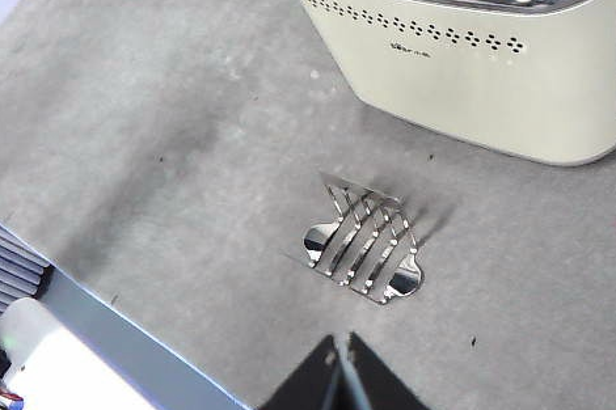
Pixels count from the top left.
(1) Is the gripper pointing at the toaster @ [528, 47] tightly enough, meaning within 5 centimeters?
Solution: No
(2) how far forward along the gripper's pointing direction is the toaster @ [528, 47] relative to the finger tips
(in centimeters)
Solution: Around 24.8 centimeters
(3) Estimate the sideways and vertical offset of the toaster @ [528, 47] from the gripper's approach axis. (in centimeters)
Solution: Right 10.5 centimeters; up 5.0 centimeters
